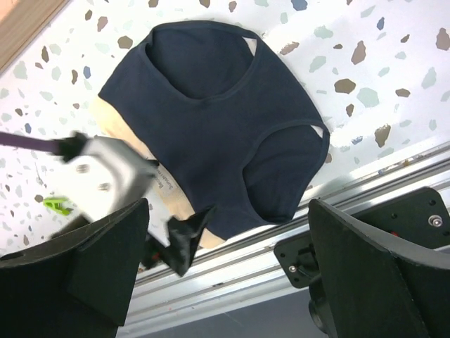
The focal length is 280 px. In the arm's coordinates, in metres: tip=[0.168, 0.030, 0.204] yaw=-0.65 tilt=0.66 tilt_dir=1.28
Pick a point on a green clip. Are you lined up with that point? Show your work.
Green clip: pixel (53, 203)
Going straight down, the gripper lands at: (272, 146)
Error right in the picture ~ -0.346 m
Error up in the picture ~ -0.108 m
Picture right, in the arm's axes = (cos(yaw), sin(yaw)) = (cos(-0.65), sin(-0.65)) = (0.796, -0.605)
Picture up, in the arm's axes = (-sin(yaw), cos(yaw)) = (0.605, 0.796)
Move = error right * picture right + error up * picture up = -0.346 * (0.796, -0.605) + (-0.108) * (0.605, 0.796) = (-0.341, 0.123) m
Goal = tip + move = (0.168, 0.030) + (-0.341, 0.123) = (-0.173, 0.153) m
Distance to move = sqrt((-0.341)**2 + 0.123**2) = 0.363 m
Lined up (within 0.02 m)? 0.363 >= 0.02, so no
